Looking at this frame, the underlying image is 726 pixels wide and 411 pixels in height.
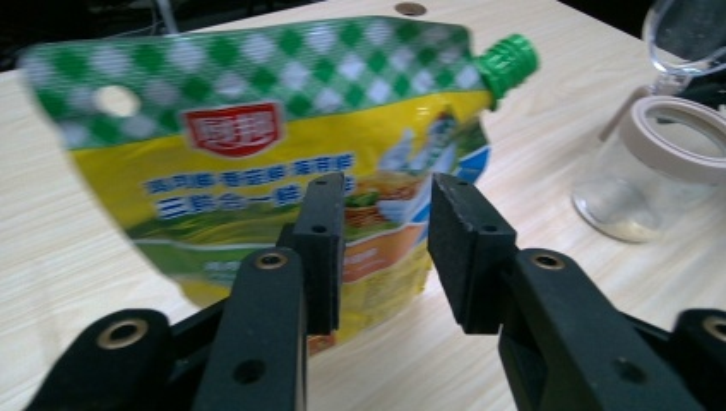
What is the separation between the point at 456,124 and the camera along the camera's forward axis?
0.128 metres

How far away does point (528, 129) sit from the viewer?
0.400 meters

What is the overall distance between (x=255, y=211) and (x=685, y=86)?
1.139 ft

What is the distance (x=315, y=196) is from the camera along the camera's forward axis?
9.2 centimetres

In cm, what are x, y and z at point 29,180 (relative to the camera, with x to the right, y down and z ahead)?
(-28.4, -2.1, 31.5)

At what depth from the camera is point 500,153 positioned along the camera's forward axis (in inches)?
14.70

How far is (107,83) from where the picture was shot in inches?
3.39

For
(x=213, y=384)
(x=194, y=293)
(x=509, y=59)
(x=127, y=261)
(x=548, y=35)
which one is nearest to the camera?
(x=213, y=384)

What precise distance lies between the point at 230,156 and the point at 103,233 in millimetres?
248

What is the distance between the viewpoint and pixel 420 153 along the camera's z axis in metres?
0.126

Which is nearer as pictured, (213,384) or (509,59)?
(213,384)

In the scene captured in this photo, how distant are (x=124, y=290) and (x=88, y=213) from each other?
0.086 m

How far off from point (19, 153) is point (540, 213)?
47.0 centimetres

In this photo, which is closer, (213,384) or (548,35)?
(213,384)

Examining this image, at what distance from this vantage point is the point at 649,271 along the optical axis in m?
0.295

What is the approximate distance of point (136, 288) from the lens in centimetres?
26.0

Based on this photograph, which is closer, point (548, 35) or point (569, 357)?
point (569, 357)

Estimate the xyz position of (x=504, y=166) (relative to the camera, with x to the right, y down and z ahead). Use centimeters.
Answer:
(13.8, -3.8, 36.0)

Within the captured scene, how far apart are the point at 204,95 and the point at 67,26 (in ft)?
5.598

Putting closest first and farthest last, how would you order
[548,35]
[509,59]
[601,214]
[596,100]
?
[509,59] < [601,214] < [596,100] < [548,35]

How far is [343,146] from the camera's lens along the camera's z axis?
0.356 ft

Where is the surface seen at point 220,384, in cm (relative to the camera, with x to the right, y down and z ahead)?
(-1.8, 2.3, 4.8)

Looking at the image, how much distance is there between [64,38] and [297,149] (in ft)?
5.734
